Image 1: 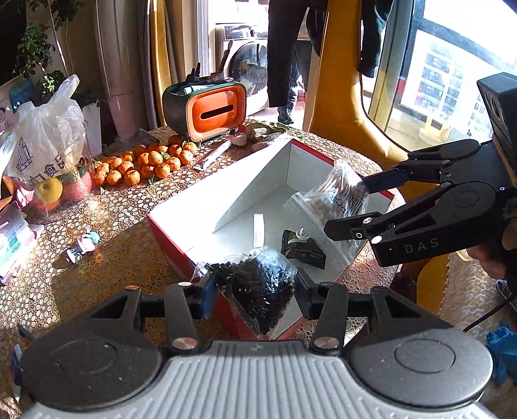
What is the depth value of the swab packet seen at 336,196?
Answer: 7.8 inches
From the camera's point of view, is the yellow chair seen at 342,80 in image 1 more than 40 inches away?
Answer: no
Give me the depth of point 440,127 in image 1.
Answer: 65.5 inches
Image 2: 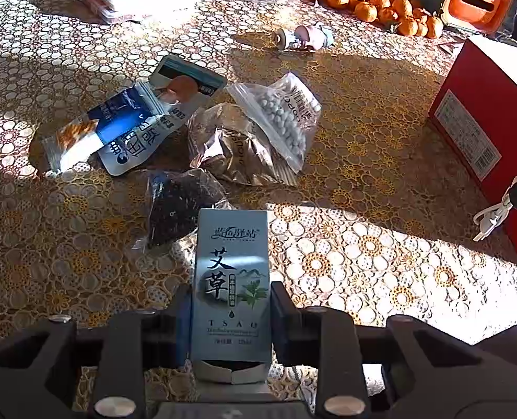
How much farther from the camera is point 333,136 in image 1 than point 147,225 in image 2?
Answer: 20.8 inches
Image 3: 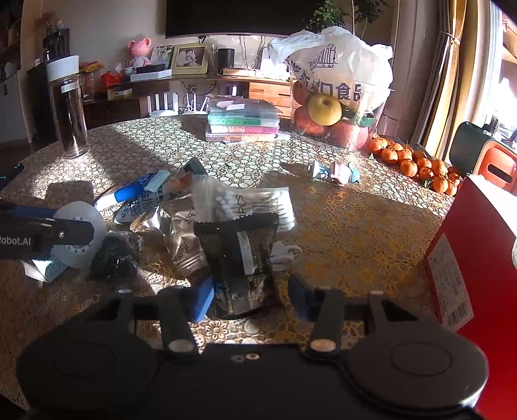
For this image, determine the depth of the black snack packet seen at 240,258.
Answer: 5.9 inches
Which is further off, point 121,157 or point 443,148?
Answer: point 443,148
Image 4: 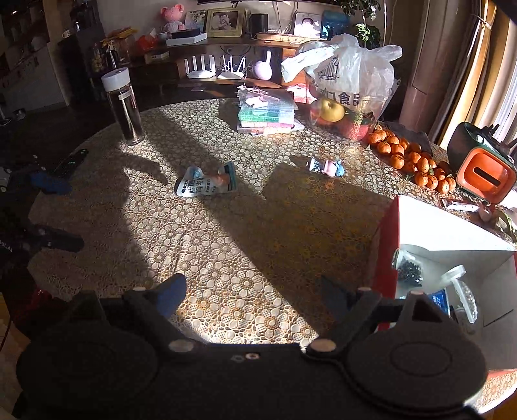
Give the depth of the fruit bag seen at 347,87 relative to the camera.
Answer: 16.6 inches
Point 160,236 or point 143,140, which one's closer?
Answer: point 160,236
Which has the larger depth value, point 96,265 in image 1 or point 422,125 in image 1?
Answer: point 422,125 in image 1
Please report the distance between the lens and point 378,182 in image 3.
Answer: 14.0 inches
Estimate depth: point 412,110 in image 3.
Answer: 46.2 inches
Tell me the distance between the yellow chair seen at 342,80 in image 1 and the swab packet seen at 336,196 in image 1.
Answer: 25.9 inches
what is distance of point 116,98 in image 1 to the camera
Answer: 51.6 inches
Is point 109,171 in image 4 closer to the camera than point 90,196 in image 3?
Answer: no
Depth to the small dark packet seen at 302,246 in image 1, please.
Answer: 13.6 inches
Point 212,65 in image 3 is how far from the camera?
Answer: 62.8 inches
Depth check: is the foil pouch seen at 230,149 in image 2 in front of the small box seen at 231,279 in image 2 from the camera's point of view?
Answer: no
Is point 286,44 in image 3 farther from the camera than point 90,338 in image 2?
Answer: yes
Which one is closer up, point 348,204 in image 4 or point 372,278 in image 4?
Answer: point 372,278 in image 4
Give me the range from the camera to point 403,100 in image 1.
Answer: 75.2 inches
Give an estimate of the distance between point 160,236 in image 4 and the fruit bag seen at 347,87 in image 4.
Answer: 18.5 inches
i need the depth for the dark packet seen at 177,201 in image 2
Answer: 9.7 inches
